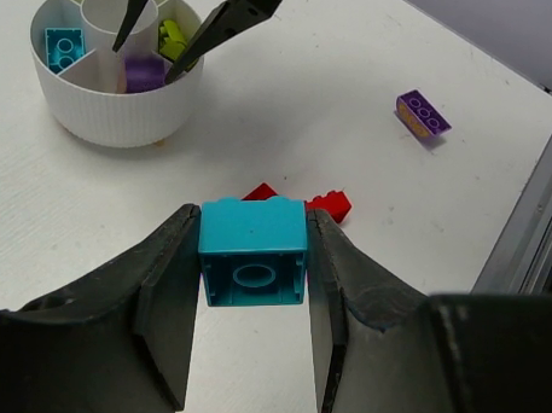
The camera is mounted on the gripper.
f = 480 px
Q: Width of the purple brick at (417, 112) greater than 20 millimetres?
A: yes
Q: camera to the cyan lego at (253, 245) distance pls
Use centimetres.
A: 13
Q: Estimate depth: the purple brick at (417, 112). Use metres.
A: 0.55
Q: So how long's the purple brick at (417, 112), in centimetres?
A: 6
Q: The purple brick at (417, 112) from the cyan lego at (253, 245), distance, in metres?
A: 0.46
